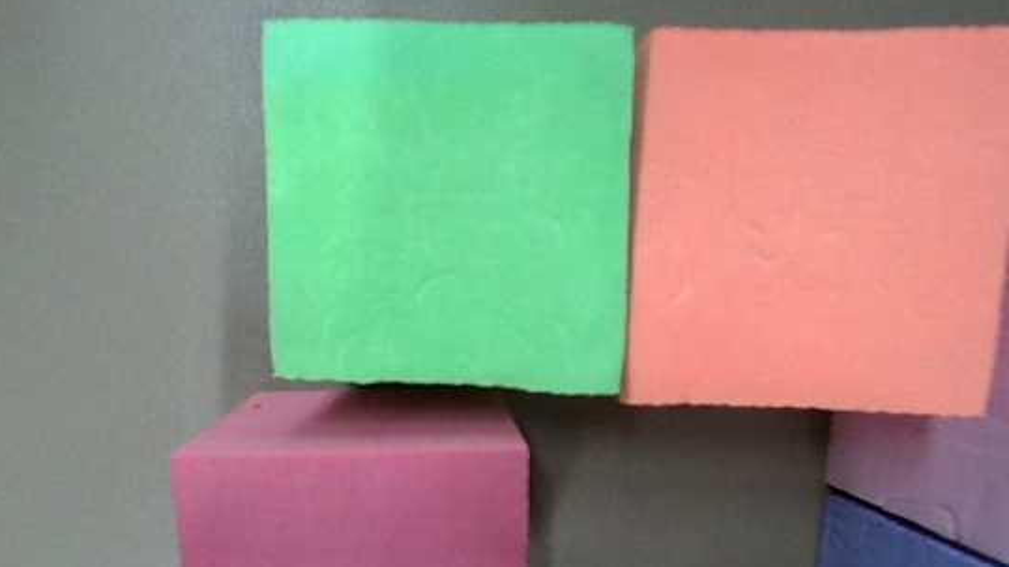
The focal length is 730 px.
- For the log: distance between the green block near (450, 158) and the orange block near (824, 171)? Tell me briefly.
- It's about 5.9 cm.
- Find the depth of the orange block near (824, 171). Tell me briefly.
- Depth: 11.4 cm.
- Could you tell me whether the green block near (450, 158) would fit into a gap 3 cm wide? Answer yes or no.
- No
